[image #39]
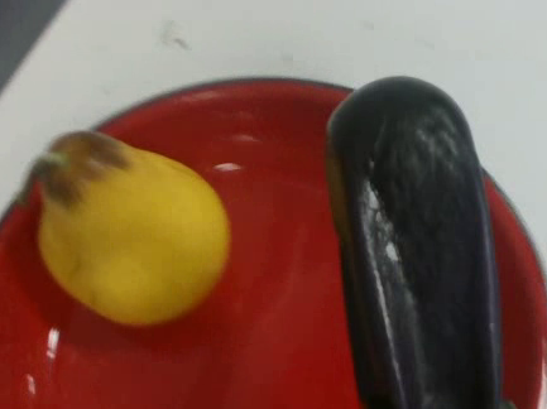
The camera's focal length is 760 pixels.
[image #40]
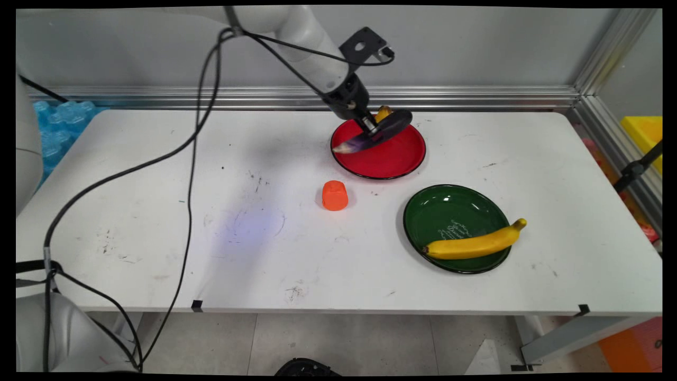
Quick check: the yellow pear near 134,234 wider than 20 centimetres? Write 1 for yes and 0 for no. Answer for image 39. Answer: 0
